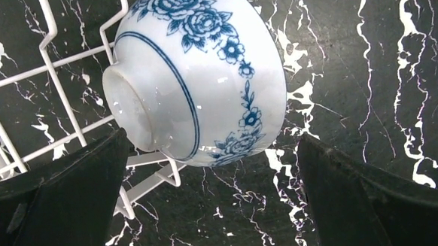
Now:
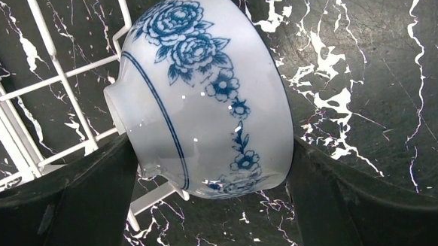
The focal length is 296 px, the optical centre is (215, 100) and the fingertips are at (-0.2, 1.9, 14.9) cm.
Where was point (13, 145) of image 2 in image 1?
out of view
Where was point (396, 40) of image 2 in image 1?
[348, 37]
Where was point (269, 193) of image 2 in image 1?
[242, 185]
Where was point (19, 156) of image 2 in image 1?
out of view
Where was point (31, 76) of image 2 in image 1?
out of view
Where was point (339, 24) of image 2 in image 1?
[301, 23]
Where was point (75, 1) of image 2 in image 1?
out of view
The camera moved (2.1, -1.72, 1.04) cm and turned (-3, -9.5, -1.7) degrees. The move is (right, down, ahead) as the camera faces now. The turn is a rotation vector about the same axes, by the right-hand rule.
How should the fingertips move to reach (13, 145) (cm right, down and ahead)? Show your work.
In image 1: out of view, so can't triangulate
Depth ~ 25.7 cm
Right of the camera ~ -17.8 cm
Down from the camera ~ 4.0 cm
From the fingertips = (right, down, depth) - fingertips = (-17.8, 4.0, 25.7) - (-0.2, 1.9, 14.9) = (-17.6, 2.1, 10.8) cm
Between the fingers? no
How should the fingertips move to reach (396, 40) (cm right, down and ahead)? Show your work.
In image 1: (348, 37)
Lens distortion: small, but the parallax is too slight for a reliable depth
Depth ~ 20.5 cm
Right of the camera ~ 12.8 cm
Down from the camera ~ -4.2 cm
From the fingertips = (right, down, depth) - fingertips = (12.8, -4.2, 20.5) - (-0.2, 1.9, 14.9) = (13.0, -6.1, 5.6) cm
Between the fingers? no
